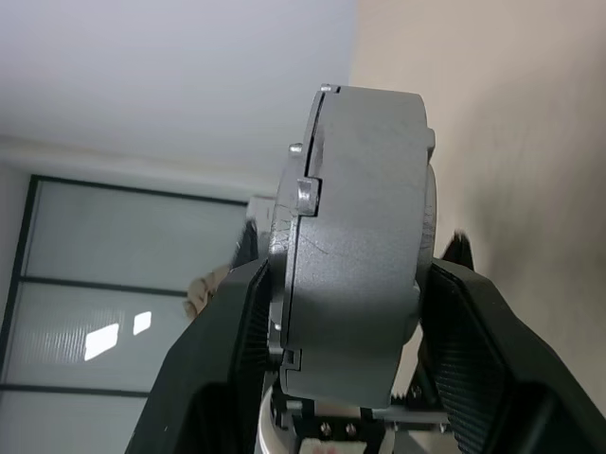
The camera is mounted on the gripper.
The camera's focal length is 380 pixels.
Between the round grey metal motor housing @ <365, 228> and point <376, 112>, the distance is 34 mm.
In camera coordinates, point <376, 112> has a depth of 96 mm.
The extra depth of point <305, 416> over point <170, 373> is 111 mm.
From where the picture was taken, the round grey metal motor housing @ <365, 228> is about 81 mm away.
